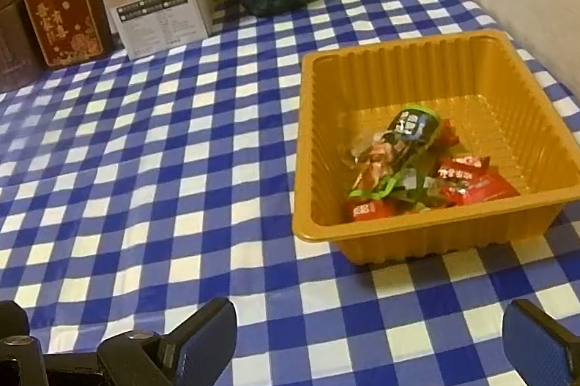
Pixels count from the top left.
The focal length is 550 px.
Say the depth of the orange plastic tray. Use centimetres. 57
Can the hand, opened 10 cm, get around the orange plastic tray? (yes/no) no
